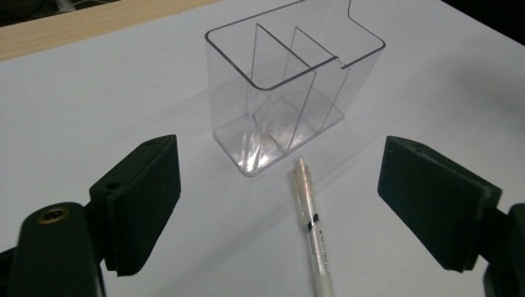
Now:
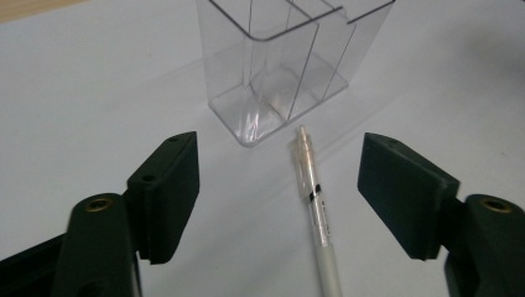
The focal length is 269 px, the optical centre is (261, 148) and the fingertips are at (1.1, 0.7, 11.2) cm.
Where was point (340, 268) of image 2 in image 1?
[337, 296]
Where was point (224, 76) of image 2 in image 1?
[228, 108]
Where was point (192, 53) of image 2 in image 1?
[198, 85]
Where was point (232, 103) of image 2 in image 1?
[235, 134]
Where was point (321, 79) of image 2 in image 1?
[319, 112]
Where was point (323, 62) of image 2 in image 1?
[322, 96]
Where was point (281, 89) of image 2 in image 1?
[282, 121]
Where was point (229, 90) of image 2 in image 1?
[232, 122]
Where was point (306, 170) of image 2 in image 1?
[304, 199]
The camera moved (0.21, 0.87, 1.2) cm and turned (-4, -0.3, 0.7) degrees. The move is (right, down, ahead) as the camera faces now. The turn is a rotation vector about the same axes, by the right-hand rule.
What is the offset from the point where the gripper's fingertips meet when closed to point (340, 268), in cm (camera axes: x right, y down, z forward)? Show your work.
Same point in image 1: (337, 296)
Lens distortion: small
Corrected for the turn = (337, 296) rotated by (4, 0.3, -0.7) degrees = (337, 272)
Shift in y = 272 - 268 = 4 px, too small to triangulate
Depth by eye: about 17.6 cm
Right of the camera: about 5.3 cm
Down from the camera: about 8.0 cm
From the fingertips = (right, down, depth) - fingertips = (5.3, 8.0, 17.6) - (1.1, 0.7, 11.2) = (4.2, 7.3, 6.4) cm
Between the fingers? no
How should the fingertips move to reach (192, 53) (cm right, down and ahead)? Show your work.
Same point in image 1: (198, 85)
Lens distortion: small
Corrected for the turn = (198, 85) rotated by (4, 0.3, -0.7) degrees = (197, 66)
Shift in y = 66 - 53 = 13 px
Pixels from centre = 66 - 148 = -82 px
Depth = (focal length * move down - pixels from centre * move ahead) / shift = (269 * 0.87 - (-82) * 1.2) / 13 = (234.03 - (-98.4)) / 13 = 332.43 / 13 = 25.6 cm
Right of the camera = (x - centre x) * depth / focal length = (192 - 261) * 25.6 / 269 = -6.6 cm
Down from the camera = (y - centre y) * depth / focal length = (53 - 148) * 25.6 / 269 = -9.0 cm
From the fingertips = (right, down, depth) - fingertips = (-6.6, -9.0, 25.6) - (1.1, 0.7, 11.2) = (-7.7, -9.7, 14.4) cm
Between the fingers? no
